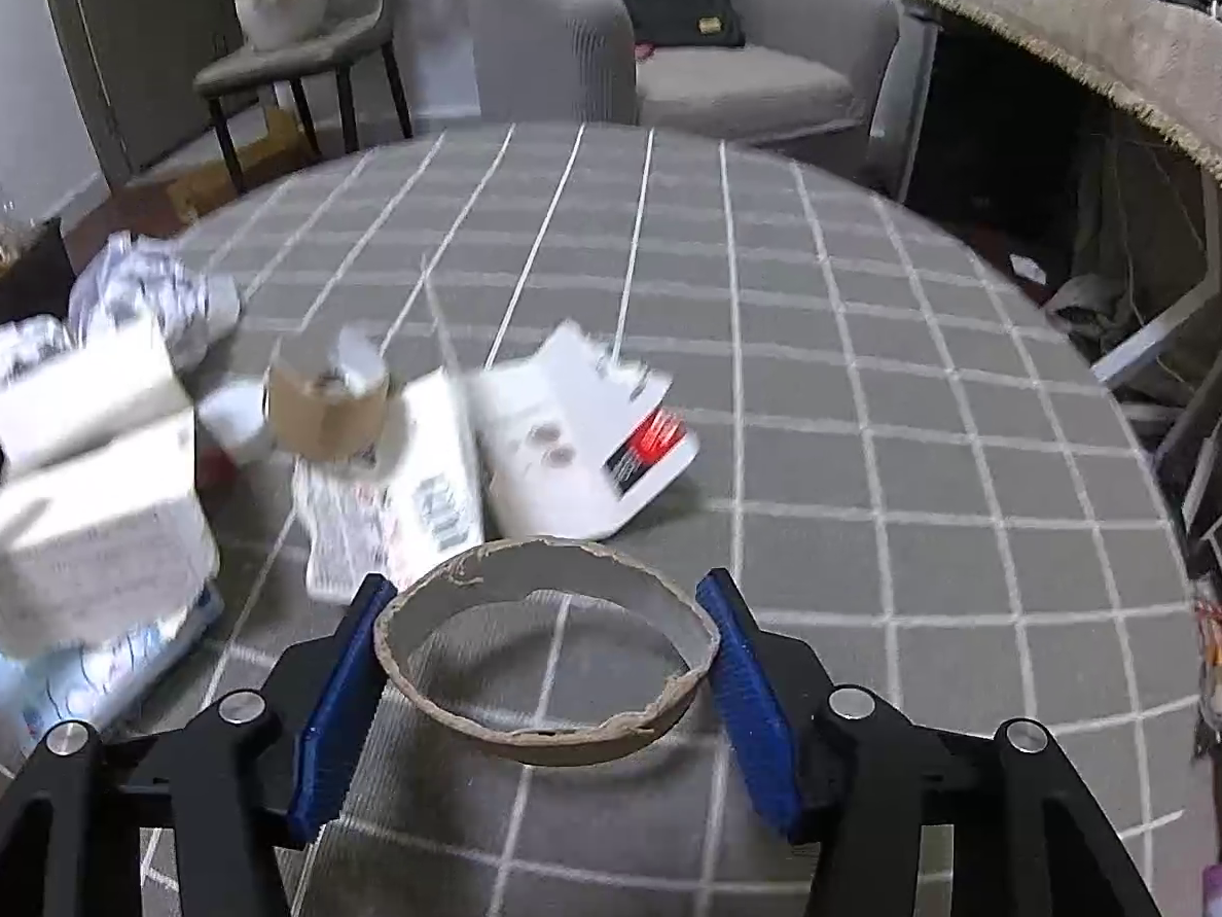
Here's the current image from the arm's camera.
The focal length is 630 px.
Quick one: is the torn white carton at x=578, y=435 under 7.7 cm wide? Yes.
Can you tell how far the grey checked cloth at x=915, y=483 is from the camera? Roughly is fine. About 16 cm.
I'd like to know the distance between the grey checked cloth at x=915, y=483 and the torn white carton at x=578, y=435. Roughly is fine. About 10 cm.
So which is further, the torn white carton at x=578, y=435 or the brown tape roll at x=498, y=570? The torn white carton.
